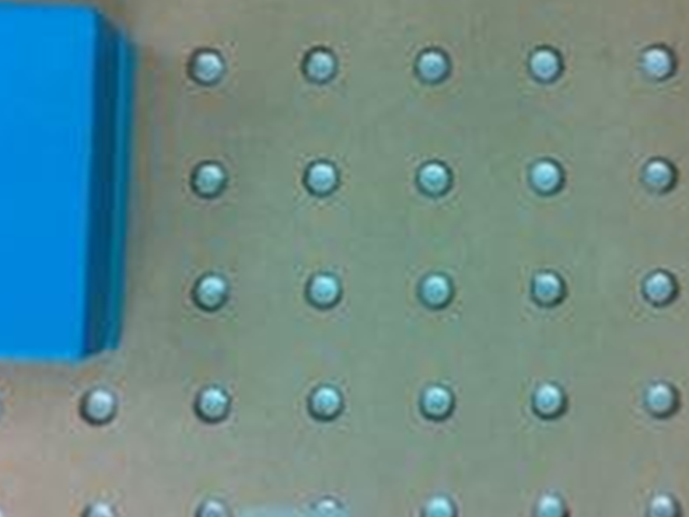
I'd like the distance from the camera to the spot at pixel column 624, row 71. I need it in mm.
236 millimeters
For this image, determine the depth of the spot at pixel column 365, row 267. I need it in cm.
23.9 centimeters
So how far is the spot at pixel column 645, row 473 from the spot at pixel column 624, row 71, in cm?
9.0 centimeters
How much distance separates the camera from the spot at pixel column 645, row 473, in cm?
23.6 centimeters
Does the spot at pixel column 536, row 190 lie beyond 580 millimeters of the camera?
no
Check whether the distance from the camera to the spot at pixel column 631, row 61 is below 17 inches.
yes
